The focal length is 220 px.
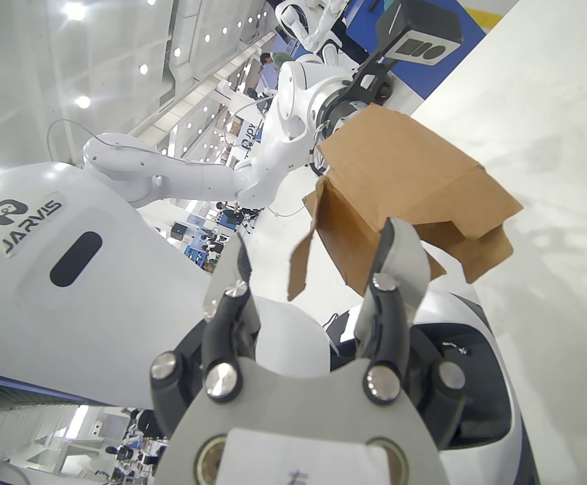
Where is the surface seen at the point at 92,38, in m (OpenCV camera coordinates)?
(-3.371, -3.085, 3.029)

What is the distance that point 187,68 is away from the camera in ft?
16.990

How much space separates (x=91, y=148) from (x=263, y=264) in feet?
12.145

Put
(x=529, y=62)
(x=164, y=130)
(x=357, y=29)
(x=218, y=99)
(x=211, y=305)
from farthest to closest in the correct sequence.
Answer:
(x=218, y=99) > (x=164, y=130) > (x=357, y=29) > (x=529, y=62) > (x=211, y=305)

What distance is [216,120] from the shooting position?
6100 mm

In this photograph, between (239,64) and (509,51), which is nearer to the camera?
(509,51)

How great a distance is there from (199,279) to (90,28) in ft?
17.051

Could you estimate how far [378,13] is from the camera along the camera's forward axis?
102.4 cm

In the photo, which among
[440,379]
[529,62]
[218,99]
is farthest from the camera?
[218,99]

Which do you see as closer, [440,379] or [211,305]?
[440,379]

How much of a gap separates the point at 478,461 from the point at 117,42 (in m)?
6.050

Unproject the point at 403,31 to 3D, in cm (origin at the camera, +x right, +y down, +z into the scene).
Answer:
(7.4, -14.8, 15.5)

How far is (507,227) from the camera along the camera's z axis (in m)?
0.287

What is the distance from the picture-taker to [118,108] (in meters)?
4.156

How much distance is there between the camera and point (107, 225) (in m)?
0.259

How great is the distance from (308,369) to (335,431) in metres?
0.398

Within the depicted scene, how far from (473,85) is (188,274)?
2.114 ft

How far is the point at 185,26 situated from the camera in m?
4.446

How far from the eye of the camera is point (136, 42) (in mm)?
3756

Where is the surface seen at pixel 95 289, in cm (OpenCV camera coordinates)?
(-23.4, 6.4, 22.9)

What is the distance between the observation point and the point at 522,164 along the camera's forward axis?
0.299m

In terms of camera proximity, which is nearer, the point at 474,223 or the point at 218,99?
the point at 474,223

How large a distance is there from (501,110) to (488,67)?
0.441ft
